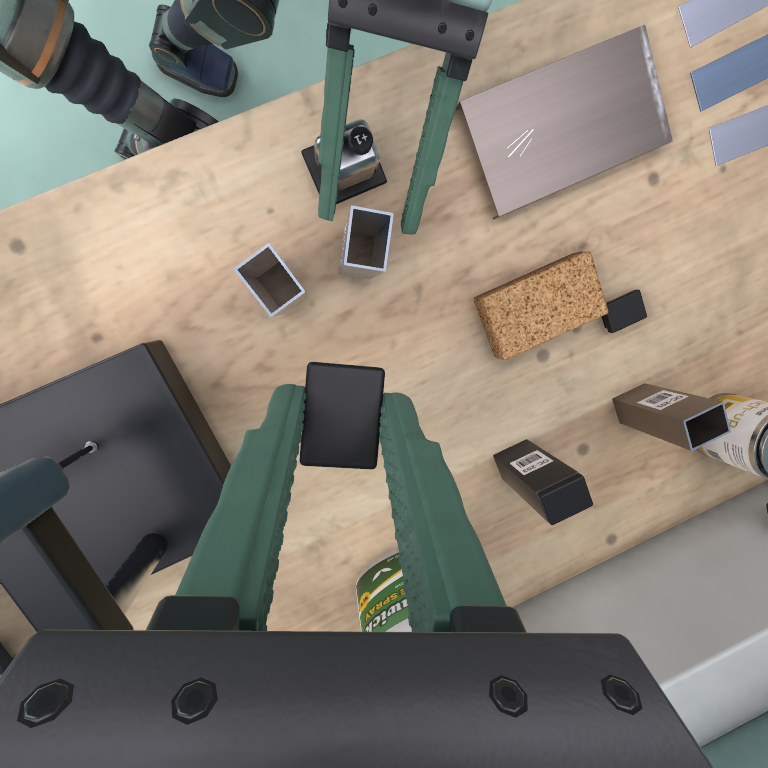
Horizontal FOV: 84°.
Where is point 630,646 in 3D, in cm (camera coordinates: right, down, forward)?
(3.5, 3.8, 6.1)

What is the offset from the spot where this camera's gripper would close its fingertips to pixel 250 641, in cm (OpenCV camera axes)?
(-0.1, 2.4, -11.2)

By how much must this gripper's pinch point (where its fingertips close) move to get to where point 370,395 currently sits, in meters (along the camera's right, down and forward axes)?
(0.011, -0.005, -0.004)

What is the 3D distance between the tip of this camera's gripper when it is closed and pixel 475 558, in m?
0.09

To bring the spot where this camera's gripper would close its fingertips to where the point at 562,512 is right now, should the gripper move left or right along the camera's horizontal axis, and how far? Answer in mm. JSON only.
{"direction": "right", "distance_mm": 162}

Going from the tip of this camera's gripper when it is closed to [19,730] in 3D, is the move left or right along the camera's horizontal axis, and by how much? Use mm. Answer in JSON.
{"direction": "left", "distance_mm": 21}

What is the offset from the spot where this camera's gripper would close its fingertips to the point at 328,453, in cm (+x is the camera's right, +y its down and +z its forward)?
(-0.5, 1.7, -0.5)

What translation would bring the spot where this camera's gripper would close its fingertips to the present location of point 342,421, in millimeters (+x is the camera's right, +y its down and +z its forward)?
(0, 5, -5)

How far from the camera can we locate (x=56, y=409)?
33.3 centimetres

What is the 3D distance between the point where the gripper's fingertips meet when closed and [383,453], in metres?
0.03

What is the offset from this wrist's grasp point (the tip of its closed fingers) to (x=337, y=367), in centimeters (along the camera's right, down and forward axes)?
(-0.1, -1.6, -0.6)

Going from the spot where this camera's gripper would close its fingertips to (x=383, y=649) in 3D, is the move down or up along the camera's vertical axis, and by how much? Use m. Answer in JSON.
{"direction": "down", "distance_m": 0.025}

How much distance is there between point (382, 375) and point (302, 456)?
0.04 m

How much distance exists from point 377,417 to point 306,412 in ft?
0.09

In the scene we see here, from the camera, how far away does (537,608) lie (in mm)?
457

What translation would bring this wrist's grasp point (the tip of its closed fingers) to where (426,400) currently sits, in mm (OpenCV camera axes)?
(58, 7, 250)

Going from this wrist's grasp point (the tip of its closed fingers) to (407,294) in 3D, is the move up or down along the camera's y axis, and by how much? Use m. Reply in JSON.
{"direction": "up", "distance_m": 0.093}

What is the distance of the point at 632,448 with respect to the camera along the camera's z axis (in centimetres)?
46.1

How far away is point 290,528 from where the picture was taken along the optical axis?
420mm

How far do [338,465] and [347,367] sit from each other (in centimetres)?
3.8
